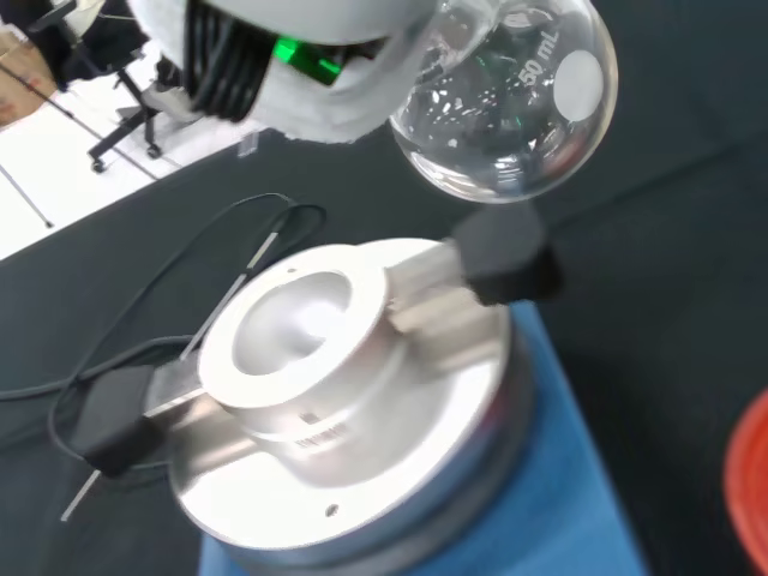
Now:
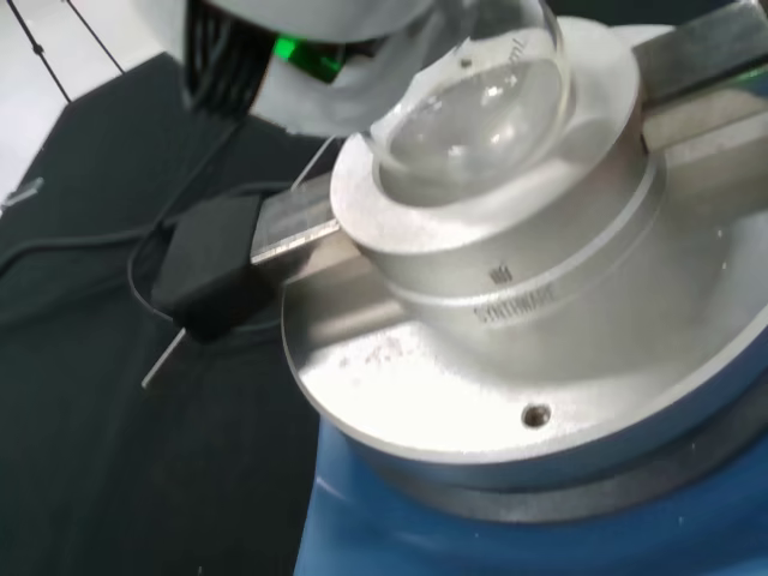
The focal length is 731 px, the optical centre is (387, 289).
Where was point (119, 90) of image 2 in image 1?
[41, 251]
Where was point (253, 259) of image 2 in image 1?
[146, 414]
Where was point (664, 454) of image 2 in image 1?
[416, 529]
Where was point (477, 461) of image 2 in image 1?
[294, 545]
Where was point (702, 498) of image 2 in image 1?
[447, 559]
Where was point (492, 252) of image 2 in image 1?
[303, 403]
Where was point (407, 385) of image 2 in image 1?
[254, 498]
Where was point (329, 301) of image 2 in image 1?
[203, 441]
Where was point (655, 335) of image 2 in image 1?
[403, 451]
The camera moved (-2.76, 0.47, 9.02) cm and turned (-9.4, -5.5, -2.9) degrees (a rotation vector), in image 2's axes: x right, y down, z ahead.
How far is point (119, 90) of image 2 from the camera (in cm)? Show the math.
Same point in image 1: (41, 251)
Lens distortion: small
Corrected for the turn = (41, 251) rotated by (9.4, 5.5, 2.9) degrees = (122, 117)
Parallax in y = 117 - 90 = 27 px
Pixels from centre = 117 - 289 = -172 px
Depth = (focal length * move down - pixels from centre * move ahead) / parallax = (731 * 0.47 - (-172) * 9.02) / 27 = (343.57 - (-1551.44)) / 27 = 1895.01 / 27 = 70.2 cm
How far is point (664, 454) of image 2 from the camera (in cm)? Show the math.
Same point in image 1: (416, 529)
Lens distortion: small
Corrected for the turn = (416, 529) rotated by (9.4, 5.5, 2.9) degrees = (475, 406)
Parallax in x = 475 - 664 = -189 px
Pixels from centre = 475 - 387 = 88 px
Depth = (focal length * move right - pixels from centre * move ahead) / parallax = (731 * (-2.76) - 88 * 9.02) / (-189) = (-2017.56 - 793.76) / (-189) = -2811.32 / (-189) = 14.9 cm
